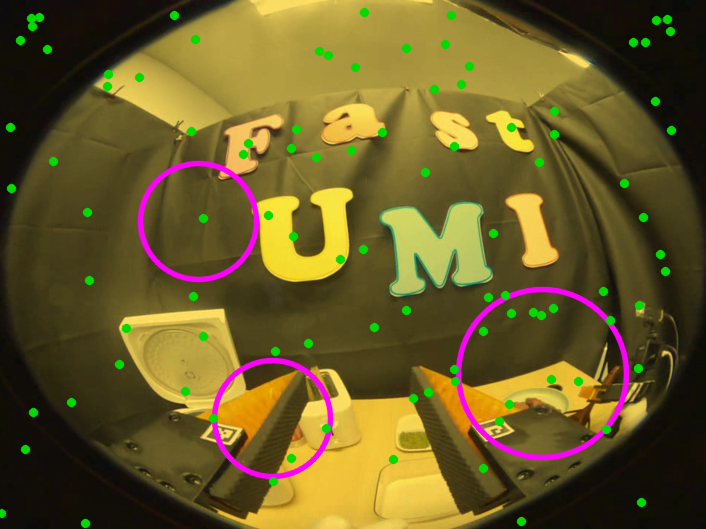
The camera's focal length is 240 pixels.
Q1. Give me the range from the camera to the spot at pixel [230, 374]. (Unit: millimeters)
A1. About 433 millimetres from the camera.

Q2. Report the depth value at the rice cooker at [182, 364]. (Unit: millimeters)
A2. It's about 379 millimetres away.

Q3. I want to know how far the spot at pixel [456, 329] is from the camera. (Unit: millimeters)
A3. About 750 millimetres.

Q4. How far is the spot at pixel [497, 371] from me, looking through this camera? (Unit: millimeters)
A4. Around 716 millimetres.

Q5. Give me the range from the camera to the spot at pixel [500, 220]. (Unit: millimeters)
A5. Roughly 754 millimetres from the viewpoint.

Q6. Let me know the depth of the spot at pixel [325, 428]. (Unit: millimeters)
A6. Its depth is about 406 millimetres.

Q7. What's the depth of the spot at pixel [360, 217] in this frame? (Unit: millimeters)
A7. Depth: 809 millimetres.

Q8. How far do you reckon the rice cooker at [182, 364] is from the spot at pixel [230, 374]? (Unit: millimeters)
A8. About 119 millimetres, straight-line.

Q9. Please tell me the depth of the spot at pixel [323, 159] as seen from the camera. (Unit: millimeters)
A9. Depth: 834 millimetres.

